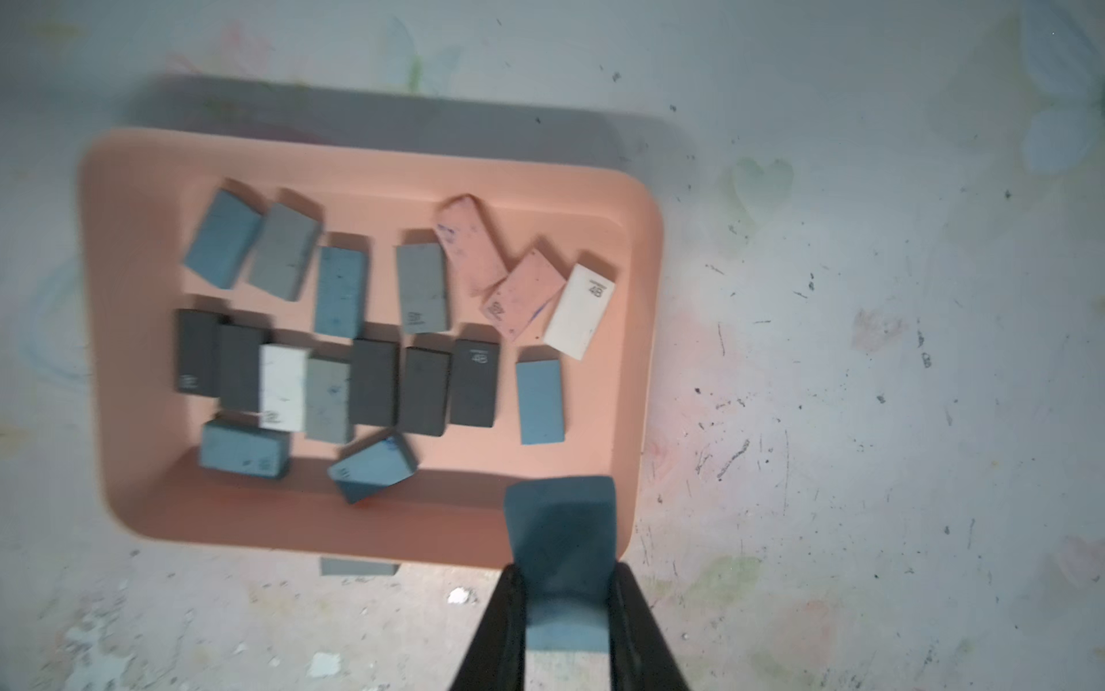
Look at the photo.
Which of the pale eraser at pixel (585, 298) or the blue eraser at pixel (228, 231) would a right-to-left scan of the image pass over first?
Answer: The pale eraser.
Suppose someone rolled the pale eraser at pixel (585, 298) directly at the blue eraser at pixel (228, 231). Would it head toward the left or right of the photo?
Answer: Left.
